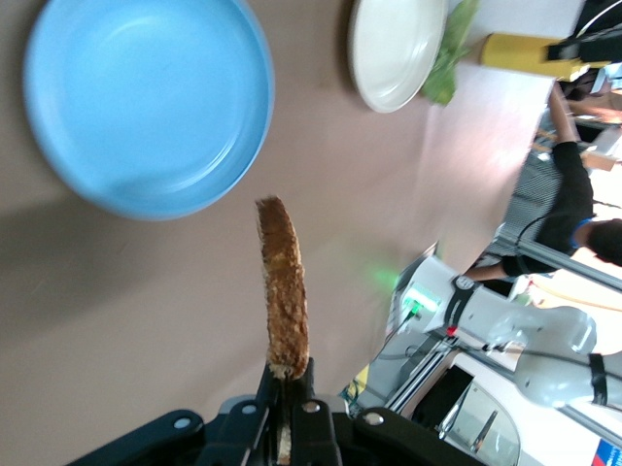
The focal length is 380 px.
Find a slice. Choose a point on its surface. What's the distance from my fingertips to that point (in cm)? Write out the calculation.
Where the fingertips would meet: pixel (290, 379), depth ≈ 16.4 cm
Slice: pixel (283, 288), depth ≈ 14.0 cm
Forward = object depth − fingertip depth = 14.0 − 16.4 = -2.4 cm
Right of the fingertips ≈ -0.1 cm
Down from the fingertips ≈ -4.3 cm
Total distance = √(forward² + right² + down²) = √((-2.4)² + (-0.1)² + (-4.3)²) = 4.9 cm
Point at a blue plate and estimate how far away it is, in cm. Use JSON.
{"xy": [148, 104], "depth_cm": 31.1}
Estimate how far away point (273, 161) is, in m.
0.448
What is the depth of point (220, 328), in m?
0.502
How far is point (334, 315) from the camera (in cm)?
74.0
